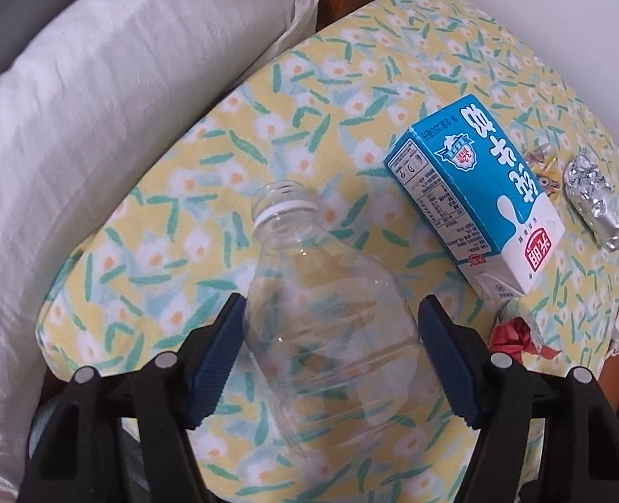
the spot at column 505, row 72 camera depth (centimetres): 20.8
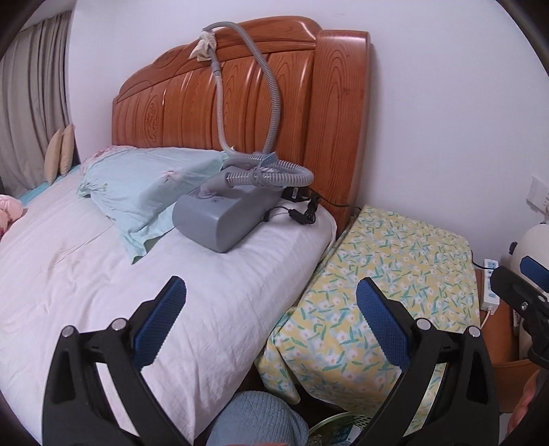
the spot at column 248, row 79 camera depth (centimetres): 50.6
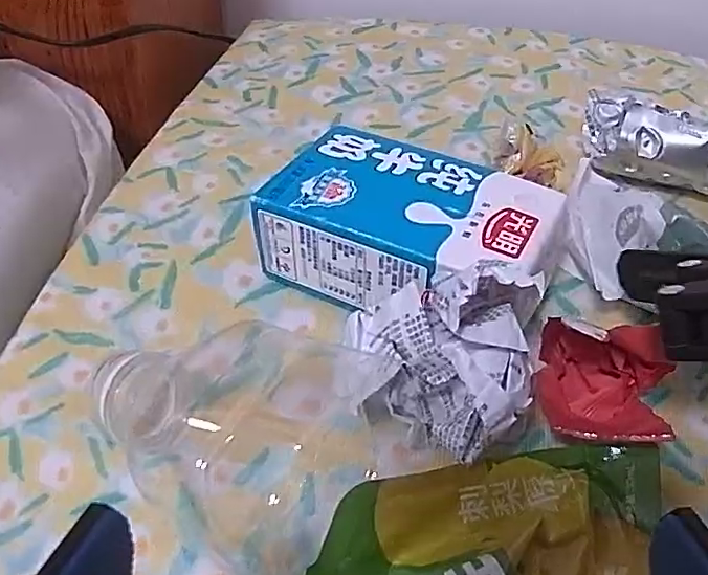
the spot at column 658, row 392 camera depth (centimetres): 21.8
